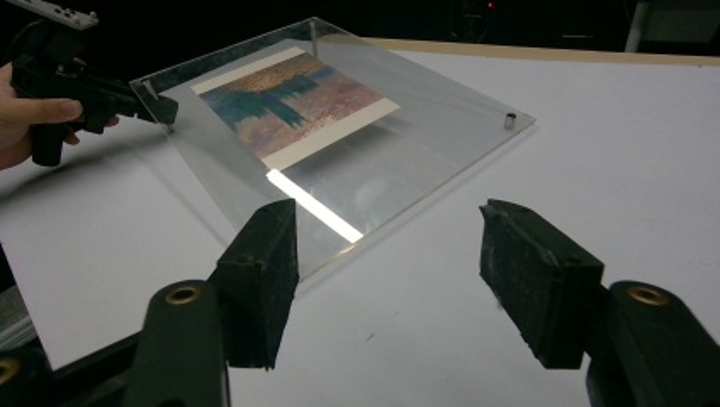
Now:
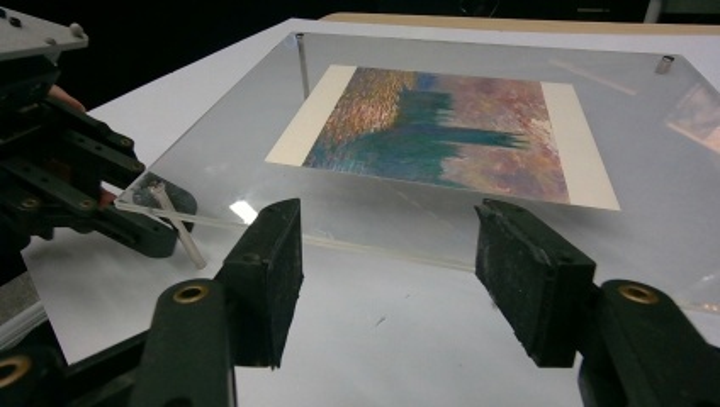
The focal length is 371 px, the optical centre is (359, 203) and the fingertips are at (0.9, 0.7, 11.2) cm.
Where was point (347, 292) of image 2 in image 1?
[337, 308]
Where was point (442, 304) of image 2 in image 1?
[431, 320]
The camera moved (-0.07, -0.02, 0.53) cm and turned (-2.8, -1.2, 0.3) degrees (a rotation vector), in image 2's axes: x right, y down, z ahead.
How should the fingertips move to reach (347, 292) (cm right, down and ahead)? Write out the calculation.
Same point in image 1: (337, 308)
Lens distortion: small
Corrected for the turn = (337, 308) rotated by (2.8, 1.2, -0.3) degrees = (346, 289)
Shift in y = 289 − 292 = -3 px, too small to triangulate
Estimated depth ≈ 19.9 cm
Right of the camera = (x − centre x) × depth ÷ focal length = (347 − 359) × 19.9 ÷ 371 = -0.6 cm
Down from the camera = (y − centre y) × depth ÷ focal length = (292 − 203) × 19.9 ÷ 371 = 4.8 cm
Offset = (right, down, depth) − fingertips = (-0.6, 4.8, 19.9) − (0.9, 0.7, 11.2) = (-1.5, 4.1, 8.7) cm
Would the fingertips close on that exact spot? no
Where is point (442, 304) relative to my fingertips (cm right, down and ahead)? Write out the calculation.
Same point in image 1: (431, 320)
Lens distortion: small
Corrected for the turn = (431, 320) rotated by (2.8, 1.2, -0.3) degrees = (439, 300)
Shift in y = 300 − 304 = -4 px, too small to triangulate
Estimated depth ≈ 18.2 cm
Right of the camera = (x − centre x) × depth ÷ focal length = (442 − 359) × 18.2 ÷ 371 = 4.1 cm
Down from the camera = (y − centre y) × depth ÷ focal length = (304 − 203) × 18.2 ÷ 371 = 5.0 cm
Offset = (right, down, depth) − fingertips = (4.1, 5.0, 18.2) − (0.9, 0.7, 11.2) = (3.2, 4.3, 7.0) cm
Would the fingertips close on that exact spot? no
